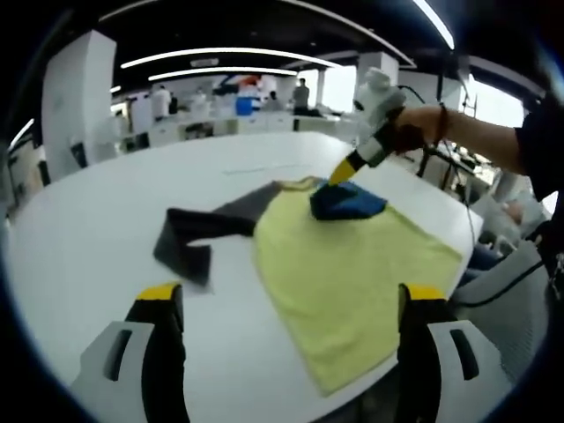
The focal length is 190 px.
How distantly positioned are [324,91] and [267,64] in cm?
235.2

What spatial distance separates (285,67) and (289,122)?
4966 mm

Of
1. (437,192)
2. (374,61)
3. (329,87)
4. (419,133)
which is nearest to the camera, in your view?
(419,133)

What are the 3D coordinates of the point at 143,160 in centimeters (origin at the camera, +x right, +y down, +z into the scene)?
(-66.8, -21.3, 64.9)

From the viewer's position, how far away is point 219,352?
145 mm

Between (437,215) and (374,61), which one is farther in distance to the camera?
(374,61)

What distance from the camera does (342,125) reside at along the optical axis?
2448 mm

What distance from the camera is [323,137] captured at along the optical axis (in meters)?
1.139

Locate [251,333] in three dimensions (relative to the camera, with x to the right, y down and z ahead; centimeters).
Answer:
(-4.1, 14.1, 17.2)

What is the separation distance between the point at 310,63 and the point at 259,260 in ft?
22.973

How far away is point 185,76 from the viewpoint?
4.535 meters

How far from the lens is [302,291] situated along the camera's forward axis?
0.227 meters

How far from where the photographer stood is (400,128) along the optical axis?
21.5 centimetres

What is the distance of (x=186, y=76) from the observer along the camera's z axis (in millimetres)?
4545

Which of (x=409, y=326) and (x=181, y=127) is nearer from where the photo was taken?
(x=409, y=326)

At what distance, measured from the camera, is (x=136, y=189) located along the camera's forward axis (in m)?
0.425

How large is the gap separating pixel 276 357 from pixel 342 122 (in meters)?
2.775
